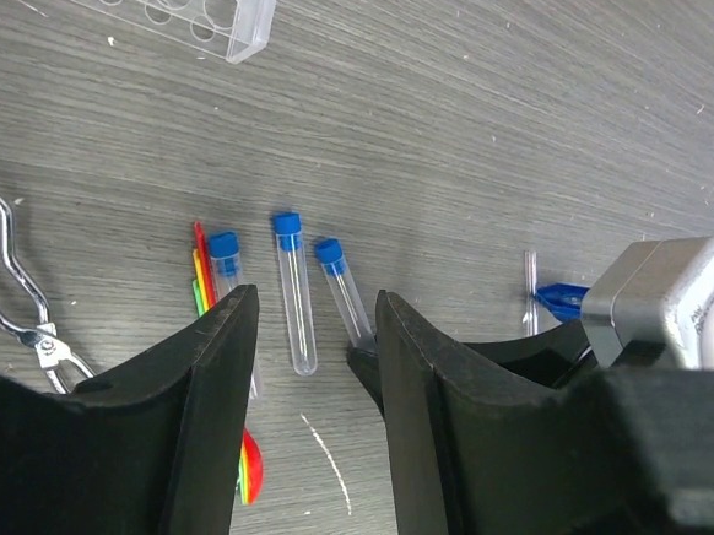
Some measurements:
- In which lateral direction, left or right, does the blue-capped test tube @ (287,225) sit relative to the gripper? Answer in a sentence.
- The lateral correction needed for the blue-capped test tube @ (287,225) is to the left.
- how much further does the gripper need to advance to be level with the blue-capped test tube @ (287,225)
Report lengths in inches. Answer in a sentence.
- Looking down the gripper's axis, the fingertips are behind the blue-capped test tube @ (287,225) by 2.8 inches.
